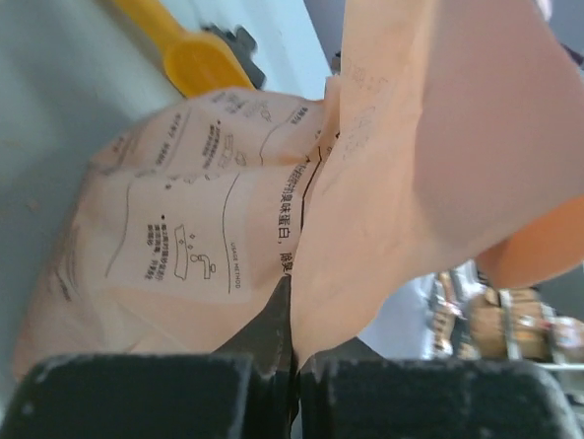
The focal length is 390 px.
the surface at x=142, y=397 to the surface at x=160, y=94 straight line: 33.9 cm
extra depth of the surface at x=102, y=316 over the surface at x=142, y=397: 13.5 cm
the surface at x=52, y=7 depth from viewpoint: 26.1 cm
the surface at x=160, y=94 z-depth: 33.2 cm
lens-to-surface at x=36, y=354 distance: 19.2 cm
